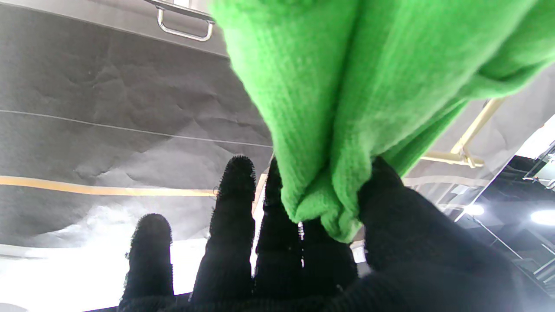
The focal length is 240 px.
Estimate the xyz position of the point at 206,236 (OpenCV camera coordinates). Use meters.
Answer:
(-0.178, 0.213, 0.651)

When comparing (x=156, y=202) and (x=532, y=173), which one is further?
(x=532, y=173)

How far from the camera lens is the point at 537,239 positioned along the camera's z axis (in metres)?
3.670

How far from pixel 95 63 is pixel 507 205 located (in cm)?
558.2

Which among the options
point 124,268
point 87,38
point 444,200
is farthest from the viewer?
point 444,200

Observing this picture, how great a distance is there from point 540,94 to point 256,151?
1035mm

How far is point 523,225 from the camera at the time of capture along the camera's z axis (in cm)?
378.1

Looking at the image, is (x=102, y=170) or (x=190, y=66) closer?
(x=190, y=66)

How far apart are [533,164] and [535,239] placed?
1188 millimetres

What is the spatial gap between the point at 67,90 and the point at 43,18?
0.356 ft

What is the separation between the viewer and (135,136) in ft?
1.538

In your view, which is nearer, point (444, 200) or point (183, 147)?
point (183, 147)

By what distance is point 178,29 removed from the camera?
1.330 ft

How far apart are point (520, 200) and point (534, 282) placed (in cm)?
137.9

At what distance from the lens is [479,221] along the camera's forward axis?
3920mm

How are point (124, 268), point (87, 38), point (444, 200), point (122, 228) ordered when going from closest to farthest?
point (87, 38) → point (122, 228) → point (124, 268) → point (444, 200)

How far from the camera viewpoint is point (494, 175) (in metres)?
1.060

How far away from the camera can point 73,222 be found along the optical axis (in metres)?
0.512

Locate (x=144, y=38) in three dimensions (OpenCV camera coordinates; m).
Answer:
(-0.214, -0.206, 0.399)

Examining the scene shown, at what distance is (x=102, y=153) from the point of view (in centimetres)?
46.5

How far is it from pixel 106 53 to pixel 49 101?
133 mm

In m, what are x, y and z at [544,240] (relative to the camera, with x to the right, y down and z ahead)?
(4.344, 1.281, 3.648)

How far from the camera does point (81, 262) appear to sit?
56.4 cm
